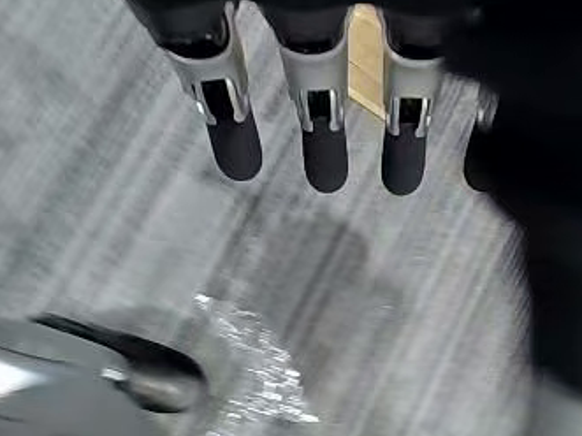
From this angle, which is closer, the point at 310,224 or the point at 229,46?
the point at 229,46

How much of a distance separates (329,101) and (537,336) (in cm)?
8.8

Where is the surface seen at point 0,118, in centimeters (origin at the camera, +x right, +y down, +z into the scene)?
(-29.2, -9.5, 64.0)

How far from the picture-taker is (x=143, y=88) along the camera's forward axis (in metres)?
0.647

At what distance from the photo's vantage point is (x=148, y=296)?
1.979 feet

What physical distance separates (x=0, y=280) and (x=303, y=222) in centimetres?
31.5

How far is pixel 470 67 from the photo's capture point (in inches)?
3.64

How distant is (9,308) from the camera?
602mm

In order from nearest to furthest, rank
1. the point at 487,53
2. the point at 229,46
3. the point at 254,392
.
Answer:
the point at 487,53
the point at 229,46
the point at 254,392

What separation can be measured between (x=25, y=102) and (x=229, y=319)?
306 mm

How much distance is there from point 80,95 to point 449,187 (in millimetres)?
415

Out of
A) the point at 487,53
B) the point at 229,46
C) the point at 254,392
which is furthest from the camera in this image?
the point at 254,392

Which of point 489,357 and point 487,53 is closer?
point 487,53

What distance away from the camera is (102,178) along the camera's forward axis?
628 mm

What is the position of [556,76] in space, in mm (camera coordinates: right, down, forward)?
(49, -26, 97)

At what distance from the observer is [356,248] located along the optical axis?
0.605m

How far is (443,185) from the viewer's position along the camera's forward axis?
62.3 centimetres

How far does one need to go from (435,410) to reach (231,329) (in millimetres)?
252

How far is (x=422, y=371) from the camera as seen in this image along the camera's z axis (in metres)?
0.579

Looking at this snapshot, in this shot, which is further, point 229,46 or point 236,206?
point 236,206

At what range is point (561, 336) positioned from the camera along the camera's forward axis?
135mm

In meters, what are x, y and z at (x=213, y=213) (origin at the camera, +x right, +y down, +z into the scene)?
(-0.081, -0.003, 0.618)

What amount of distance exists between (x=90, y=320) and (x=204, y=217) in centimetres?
16.2
